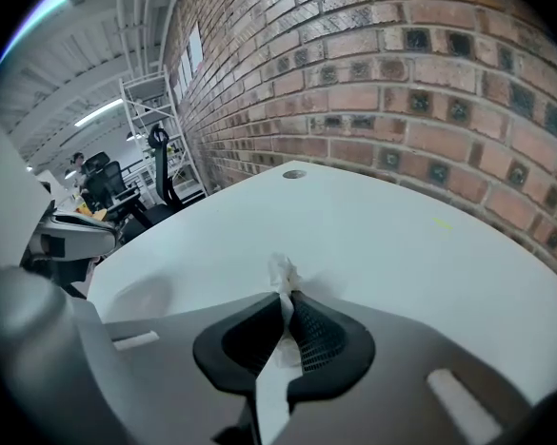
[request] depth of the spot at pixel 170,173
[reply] 179 centimeters
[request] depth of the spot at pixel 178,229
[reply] 23 centimeters
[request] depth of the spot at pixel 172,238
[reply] 21 centimeters
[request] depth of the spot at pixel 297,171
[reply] 35 centimeters
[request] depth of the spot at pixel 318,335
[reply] 6 centimeters
